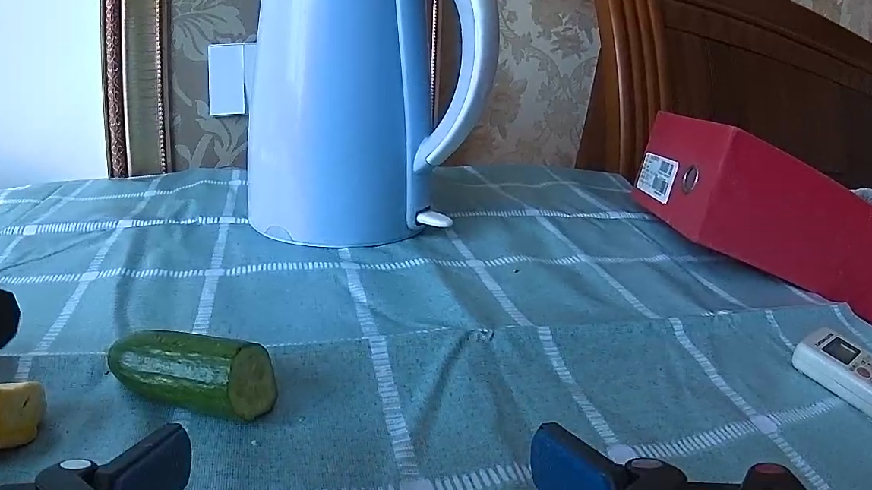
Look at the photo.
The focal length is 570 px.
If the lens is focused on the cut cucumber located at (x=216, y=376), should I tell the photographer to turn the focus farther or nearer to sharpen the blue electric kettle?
Farther

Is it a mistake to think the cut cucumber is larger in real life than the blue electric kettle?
Yes

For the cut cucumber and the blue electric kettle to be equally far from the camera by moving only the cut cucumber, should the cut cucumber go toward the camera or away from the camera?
Away from the camera

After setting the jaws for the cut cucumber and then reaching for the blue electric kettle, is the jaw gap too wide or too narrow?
Too narrow

